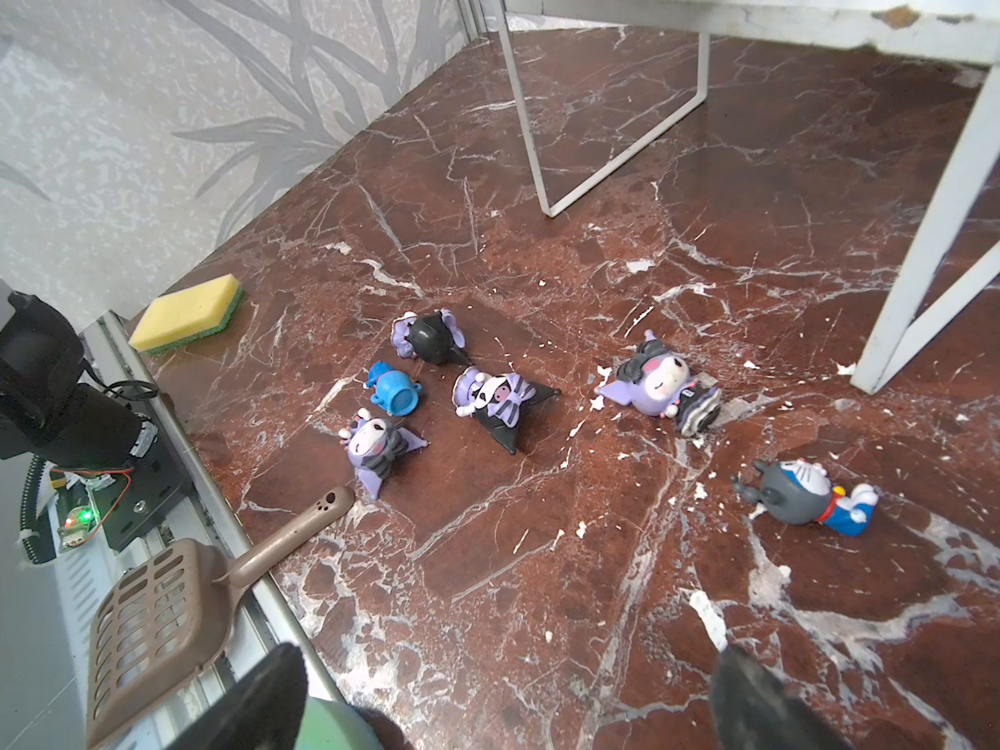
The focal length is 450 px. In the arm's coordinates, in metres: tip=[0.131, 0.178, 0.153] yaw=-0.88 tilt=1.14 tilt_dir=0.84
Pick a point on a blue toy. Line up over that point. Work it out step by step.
Blue toy: pixel (395, 395)
Going straight down, the gripper lands at: (600, 722)
Offset right in the image: about -0.117 m
Offset up in the image: about 0.188 m
Image right, in the arm's axes = (cos(yaw), sin(yaw)) = (cos(-0.88), sin(-0.88)) = (0.637, -0.771)
Image up, in the arm's axes = (-sin(yaw), cos(yaw)) = (0.771, 0.637)
Move = offset right * image right + offset up * image up = -0.117 * (0.637, -0.771) + 0.188 * (0.771, 0.637) = (0.070, 0.210) m
New position = tip + move = (0.131, 0.178) + (0.070, 0.210) = (0.201, 0.388) m
Distance to move = sqrt(0.070^2 + 0.210^2) = 0.221 m
Lined up already (within 0.02 m)? 0.221 >= 0.02, so no
